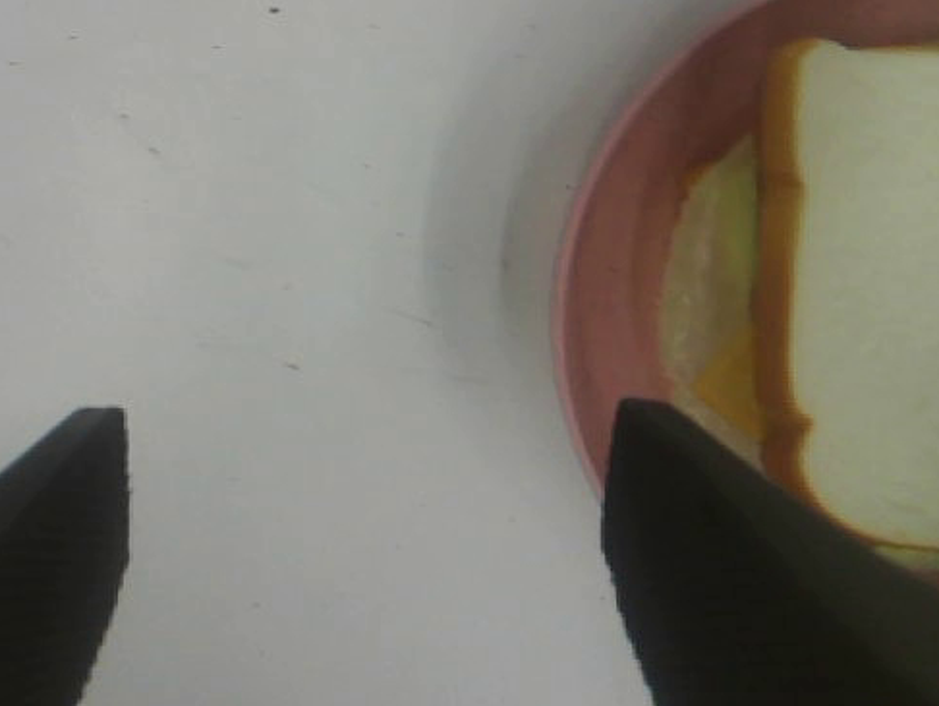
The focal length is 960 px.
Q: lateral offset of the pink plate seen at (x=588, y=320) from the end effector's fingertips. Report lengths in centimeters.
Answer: 7.0 centimeters to the right
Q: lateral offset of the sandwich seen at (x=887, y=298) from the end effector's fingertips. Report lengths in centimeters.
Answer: 13.4 centimeters to the right
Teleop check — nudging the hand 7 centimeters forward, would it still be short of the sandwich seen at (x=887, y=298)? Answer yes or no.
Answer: yes
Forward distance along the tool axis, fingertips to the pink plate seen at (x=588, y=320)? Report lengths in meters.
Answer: 0.157 meters
